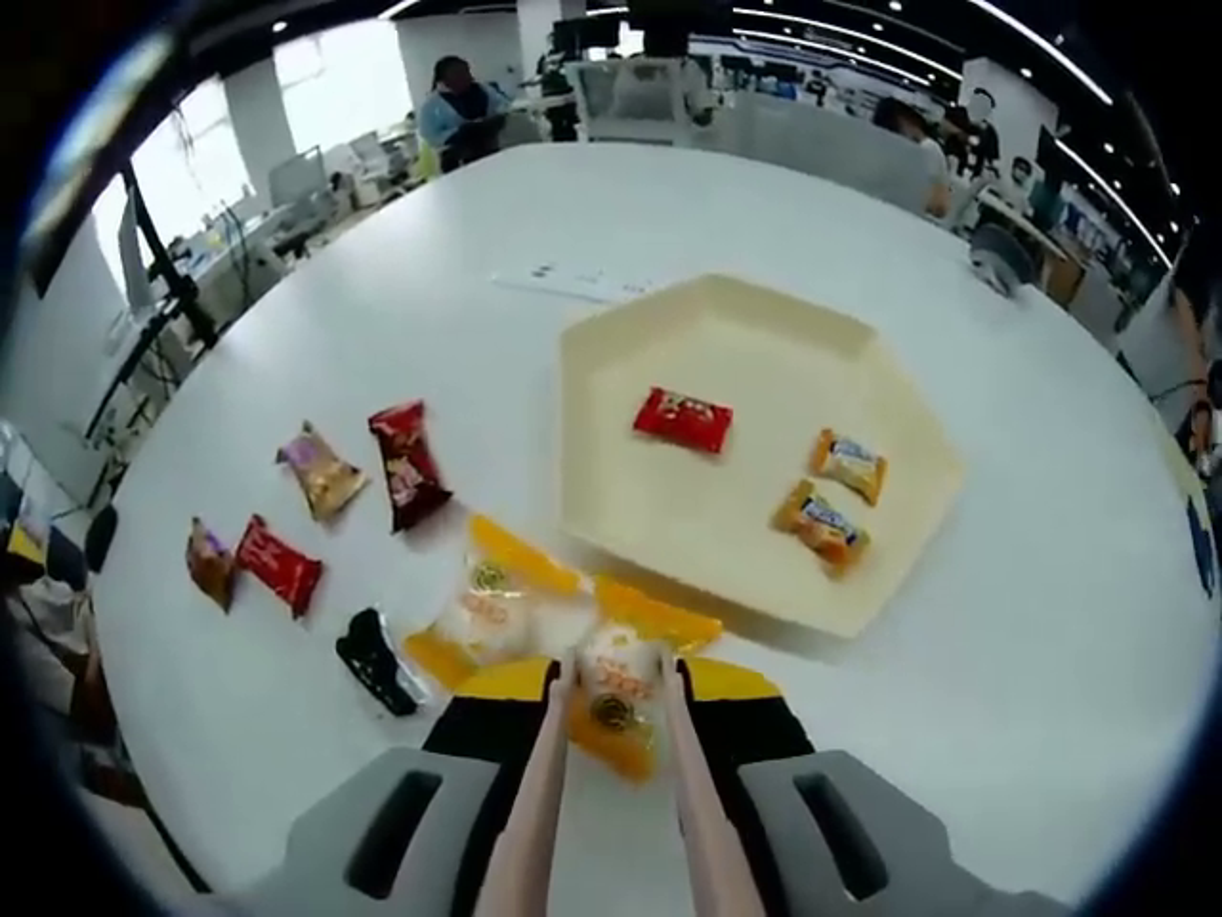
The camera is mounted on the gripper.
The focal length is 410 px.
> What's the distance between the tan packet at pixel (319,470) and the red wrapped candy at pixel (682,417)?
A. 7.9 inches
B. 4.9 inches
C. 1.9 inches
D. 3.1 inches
A
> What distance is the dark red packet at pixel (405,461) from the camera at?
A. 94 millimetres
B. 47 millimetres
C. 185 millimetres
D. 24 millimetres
C
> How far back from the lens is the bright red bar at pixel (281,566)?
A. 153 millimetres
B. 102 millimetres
A
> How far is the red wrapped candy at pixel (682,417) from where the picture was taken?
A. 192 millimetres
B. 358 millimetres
A
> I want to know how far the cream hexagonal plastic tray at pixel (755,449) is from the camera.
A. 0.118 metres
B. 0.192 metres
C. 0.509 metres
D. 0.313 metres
B
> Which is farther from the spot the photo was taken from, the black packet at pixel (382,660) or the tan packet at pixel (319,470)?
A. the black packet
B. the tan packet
B
